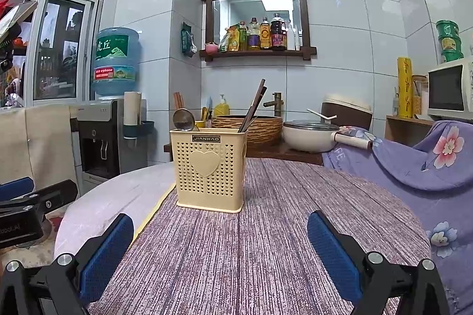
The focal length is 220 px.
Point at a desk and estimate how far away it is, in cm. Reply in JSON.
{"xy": [257, 267], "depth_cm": 25.4}
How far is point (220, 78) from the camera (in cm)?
146.1
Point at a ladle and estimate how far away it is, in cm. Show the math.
Position in the image: (183, 119)
Endpoints: (172, 119), (194, 119)
Size in pixels = 194 − 172 = 22 px
Actual size ≈ 4.5 cm
Depth = focal length × actual size ÷ size in pixels = 220 × 4.5 ÷ 22 = 45.0 cm
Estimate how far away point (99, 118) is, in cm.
99.2
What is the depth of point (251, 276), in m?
0.239
